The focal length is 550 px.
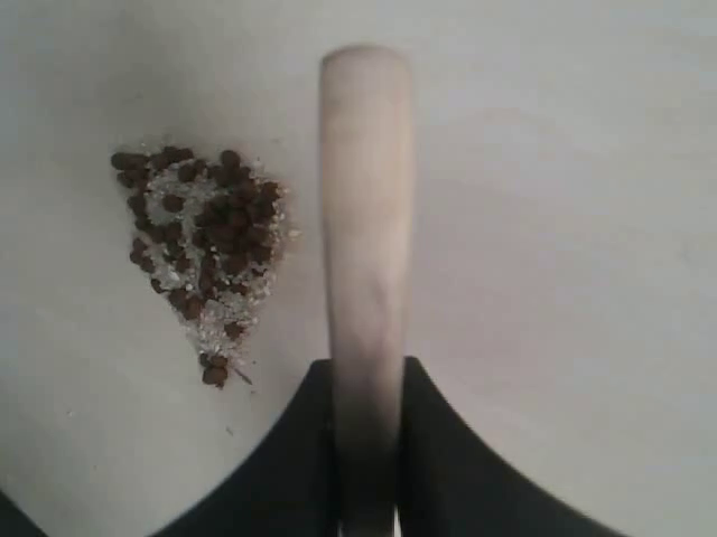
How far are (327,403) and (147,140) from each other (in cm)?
18.6

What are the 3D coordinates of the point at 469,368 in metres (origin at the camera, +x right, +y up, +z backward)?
(0.038, -0.041, -0.184)

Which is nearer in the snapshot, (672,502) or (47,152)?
(672,502)

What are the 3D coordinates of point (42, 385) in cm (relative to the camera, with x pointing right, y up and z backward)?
(-19.4, -8.6, -34.3)

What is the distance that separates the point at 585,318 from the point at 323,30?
0.408 ft

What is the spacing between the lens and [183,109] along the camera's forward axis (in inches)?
8.96

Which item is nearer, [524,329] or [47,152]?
[524,329]

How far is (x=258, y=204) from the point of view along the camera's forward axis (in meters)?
0.21

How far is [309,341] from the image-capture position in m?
0.22

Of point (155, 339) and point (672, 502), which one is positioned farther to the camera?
point (155, 339)

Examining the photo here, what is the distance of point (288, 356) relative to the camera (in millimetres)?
225

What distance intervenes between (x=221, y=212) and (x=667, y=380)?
0.16 meters

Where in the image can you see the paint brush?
(363, 200)

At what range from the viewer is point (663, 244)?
0.484 ft

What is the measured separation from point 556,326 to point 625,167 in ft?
0.16

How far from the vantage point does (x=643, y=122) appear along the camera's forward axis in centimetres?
14.5

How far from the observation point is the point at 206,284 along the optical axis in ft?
0.74

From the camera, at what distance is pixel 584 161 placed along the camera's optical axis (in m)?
0.15
